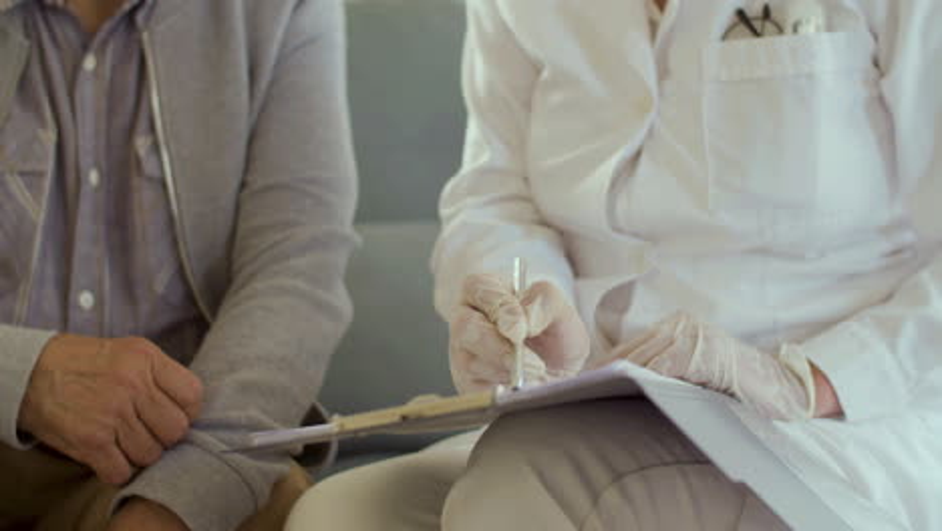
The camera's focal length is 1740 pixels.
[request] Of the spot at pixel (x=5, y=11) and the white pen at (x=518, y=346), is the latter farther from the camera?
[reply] Nope
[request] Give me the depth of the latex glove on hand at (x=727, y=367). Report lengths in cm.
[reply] It's 141 centimeters away.
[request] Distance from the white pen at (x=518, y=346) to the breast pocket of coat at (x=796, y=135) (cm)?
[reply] Close to 33 centimeters.
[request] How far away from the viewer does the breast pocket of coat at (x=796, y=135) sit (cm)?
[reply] 151 centimeters from the camera.
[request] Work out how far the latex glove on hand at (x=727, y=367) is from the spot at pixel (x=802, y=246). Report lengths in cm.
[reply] 17 centimeters or so.
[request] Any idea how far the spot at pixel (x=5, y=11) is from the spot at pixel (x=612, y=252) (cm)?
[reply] Looks like 60 centimeters.
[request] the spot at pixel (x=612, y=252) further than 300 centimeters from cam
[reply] Nope
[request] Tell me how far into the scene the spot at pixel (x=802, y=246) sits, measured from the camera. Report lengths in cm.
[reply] The camera is 152 centimeters from the spot at pixel (x=802, y=246).
